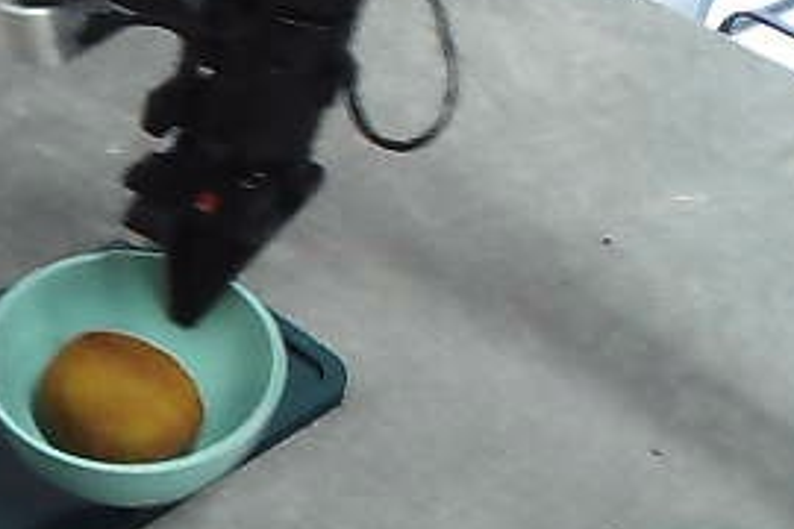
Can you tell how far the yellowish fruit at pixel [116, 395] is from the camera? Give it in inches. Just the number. 22.3
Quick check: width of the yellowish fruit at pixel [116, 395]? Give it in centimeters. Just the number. 7.0
